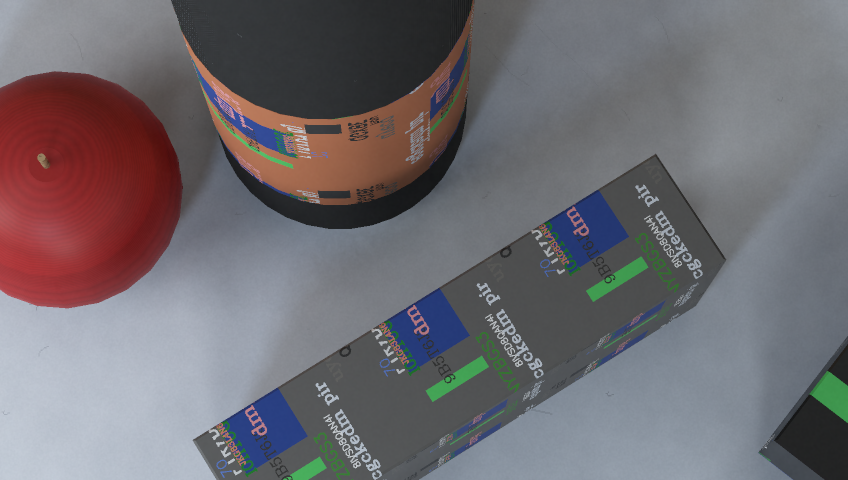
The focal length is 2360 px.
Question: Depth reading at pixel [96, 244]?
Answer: 0.757 metres

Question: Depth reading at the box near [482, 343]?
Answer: 0.727 metres

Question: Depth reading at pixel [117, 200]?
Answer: 0.756 metres

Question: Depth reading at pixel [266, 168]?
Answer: 0.754 metres

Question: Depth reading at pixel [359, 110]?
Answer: 0.666 metres

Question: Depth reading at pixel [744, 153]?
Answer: 0.827 metres

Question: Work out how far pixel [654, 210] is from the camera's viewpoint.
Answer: 0.735 metres

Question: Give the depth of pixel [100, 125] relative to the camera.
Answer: 0.759 metres

